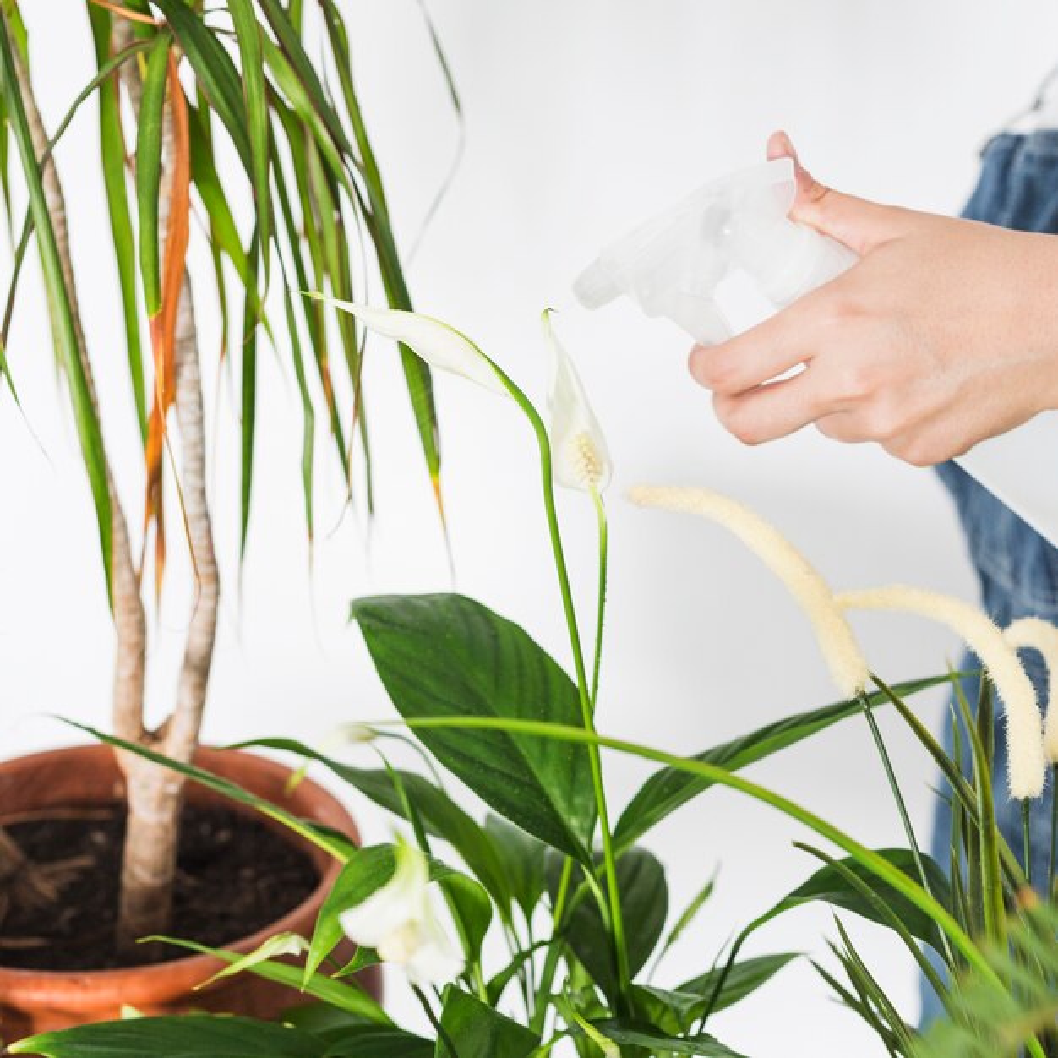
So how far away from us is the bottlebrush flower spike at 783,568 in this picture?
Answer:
Approximately 26.4 inches.
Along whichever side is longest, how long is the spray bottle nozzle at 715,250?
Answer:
Approximately 3.9 inches.
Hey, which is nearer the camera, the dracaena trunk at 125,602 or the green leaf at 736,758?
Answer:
The green leaf.
